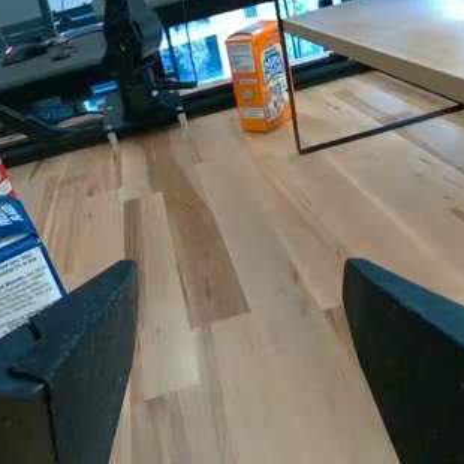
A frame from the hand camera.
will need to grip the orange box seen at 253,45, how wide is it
Around 2.6 inches, I'd say.
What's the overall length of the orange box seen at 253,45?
I make the orange box seen at 253,45 about 5.1 inches.
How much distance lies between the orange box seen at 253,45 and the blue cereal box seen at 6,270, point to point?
Just about 16.9 inches.
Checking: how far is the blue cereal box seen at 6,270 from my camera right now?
Somewhere near 9.2 inches.
